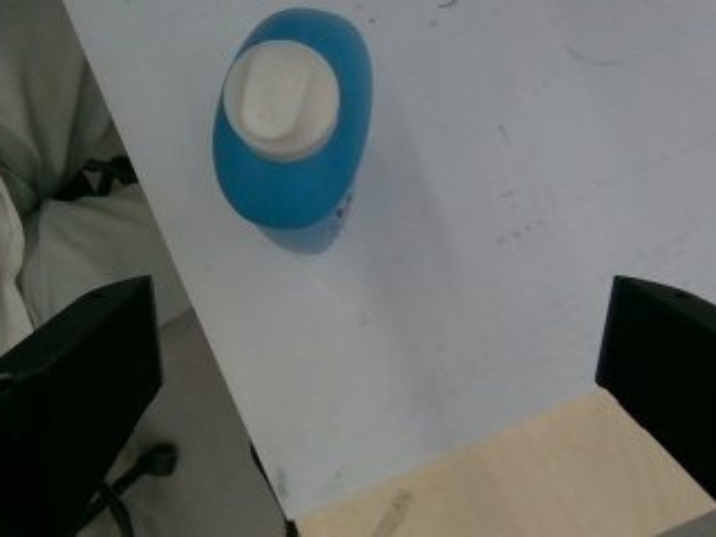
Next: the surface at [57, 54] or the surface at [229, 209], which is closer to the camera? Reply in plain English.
The surface at [229, 209].

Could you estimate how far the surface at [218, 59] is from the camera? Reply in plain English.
Approximately 325 millimeters.

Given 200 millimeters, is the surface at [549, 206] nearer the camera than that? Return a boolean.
false

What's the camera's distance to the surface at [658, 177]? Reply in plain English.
Roughly 336 millimeters from the viewpoint.

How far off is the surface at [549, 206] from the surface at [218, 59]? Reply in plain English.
245 millimeters

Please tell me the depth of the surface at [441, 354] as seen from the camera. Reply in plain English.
That's 329 millimeters.

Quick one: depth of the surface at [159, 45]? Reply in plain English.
The surface at [159, 45] sits about 323 millimeters away.

